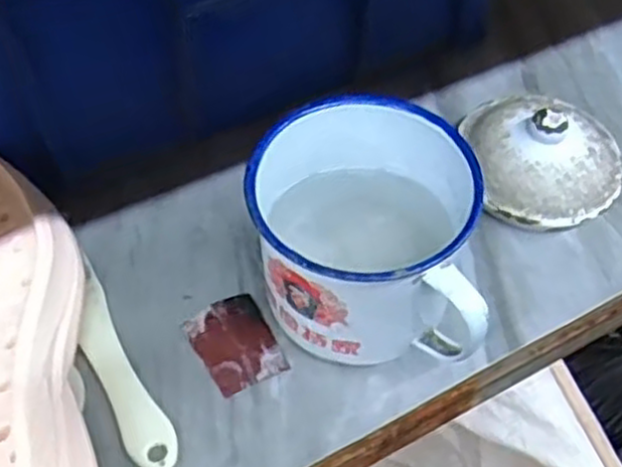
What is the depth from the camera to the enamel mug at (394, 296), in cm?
38.1
